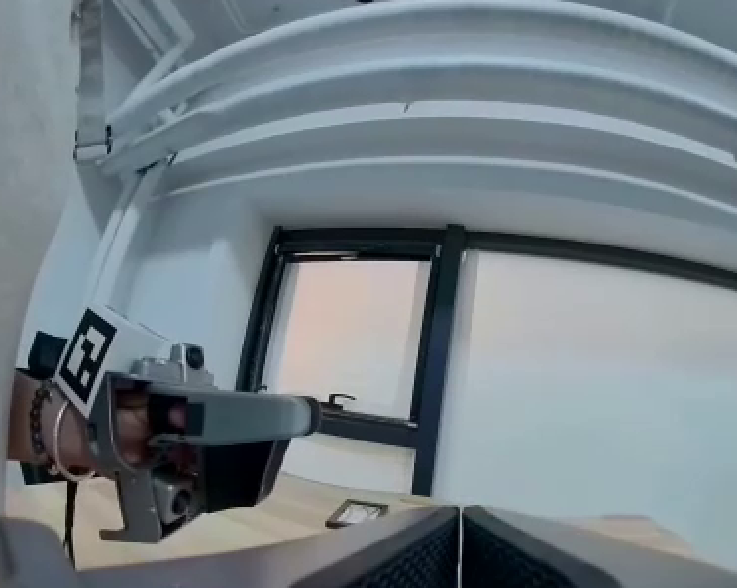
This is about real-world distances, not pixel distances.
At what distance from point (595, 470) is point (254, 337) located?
5.282ft

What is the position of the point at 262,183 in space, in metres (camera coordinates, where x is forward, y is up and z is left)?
(1.415, 0.506, 0.492)

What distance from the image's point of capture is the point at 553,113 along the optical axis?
846 millimetres

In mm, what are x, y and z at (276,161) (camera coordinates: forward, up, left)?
(1419, 609, 438)

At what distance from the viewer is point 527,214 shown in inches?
41.15

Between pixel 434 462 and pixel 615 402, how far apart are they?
2.531 feet

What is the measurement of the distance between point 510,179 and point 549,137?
0.744 ft

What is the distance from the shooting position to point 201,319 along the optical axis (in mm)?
1261

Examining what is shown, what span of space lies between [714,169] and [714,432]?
1128mm

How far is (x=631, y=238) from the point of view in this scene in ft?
3.025

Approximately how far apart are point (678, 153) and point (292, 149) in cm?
156.2

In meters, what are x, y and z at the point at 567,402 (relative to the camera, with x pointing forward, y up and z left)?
(0.930, -0.410, -0.758)

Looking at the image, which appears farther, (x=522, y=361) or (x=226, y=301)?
(x=226, y=301)

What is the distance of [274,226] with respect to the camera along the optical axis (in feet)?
5.250

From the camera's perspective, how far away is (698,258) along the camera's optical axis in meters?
0.819

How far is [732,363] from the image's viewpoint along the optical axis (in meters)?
0.673

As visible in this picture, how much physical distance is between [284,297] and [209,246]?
42.2 cm

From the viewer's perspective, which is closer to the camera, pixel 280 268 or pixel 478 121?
pixel 478 121

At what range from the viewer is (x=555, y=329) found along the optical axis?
41.09 inches

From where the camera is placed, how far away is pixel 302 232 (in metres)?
1.568
